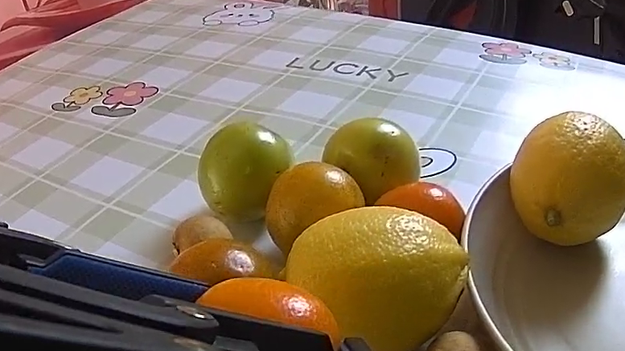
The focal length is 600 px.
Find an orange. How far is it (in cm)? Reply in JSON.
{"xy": [434, 194], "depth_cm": 23.6}
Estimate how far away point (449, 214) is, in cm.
23.2
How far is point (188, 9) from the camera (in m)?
0.599
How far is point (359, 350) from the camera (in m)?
0.123
